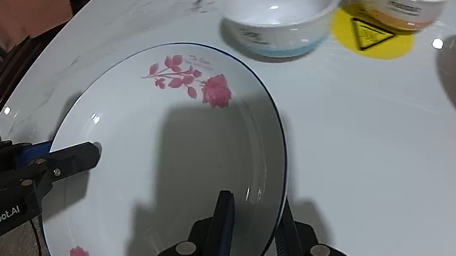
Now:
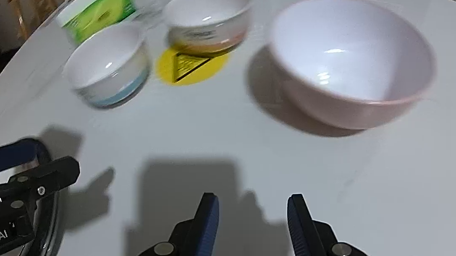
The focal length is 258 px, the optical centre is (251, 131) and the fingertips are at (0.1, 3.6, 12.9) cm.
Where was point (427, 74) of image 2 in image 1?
out of view
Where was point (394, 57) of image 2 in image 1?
out of view
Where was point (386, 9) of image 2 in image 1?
out of view
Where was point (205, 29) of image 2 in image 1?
[411, 4]
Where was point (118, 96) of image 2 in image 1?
[297, 50]
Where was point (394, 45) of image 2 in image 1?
out of view
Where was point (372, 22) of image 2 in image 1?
out of view
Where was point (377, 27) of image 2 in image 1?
out of view
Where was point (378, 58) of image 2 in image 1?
out of view
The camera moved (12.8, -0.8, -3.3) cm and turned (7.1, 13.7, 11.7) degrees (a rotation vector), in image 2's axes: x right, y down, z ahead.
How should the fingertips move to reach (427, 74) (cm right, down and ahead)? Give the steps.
In image 1: out of view, so can't triangulate
Estimated depth ≈ 18.2 cm
Right of the camera ≈ 15.2 cm
Down from the camera ≈ -4.9 cm
Offset = (right, down, depth) - fingertips = (15.2, -4.9, 18.2) - (0.1, 3.6, 12.9) = (15.1, -8.5, 5.3) cm
Between the fingers? no
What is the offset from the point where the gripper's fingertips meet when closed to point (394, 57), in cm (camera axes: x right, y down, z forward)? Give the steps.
In image 1: out of view, so can't triangulate
Estimated depth ≈ 23.0 cm
Right of the camera ≈ 14.8 cm
Down from the camera ≈ -7.7 cm
Offset = (right, down, depth) - fingertips = (14.8, -7.7, 23.0) - (0.1, 3.6, 12.9) = (14.7, -11.3, 10.1) cm
Between the fingers? no
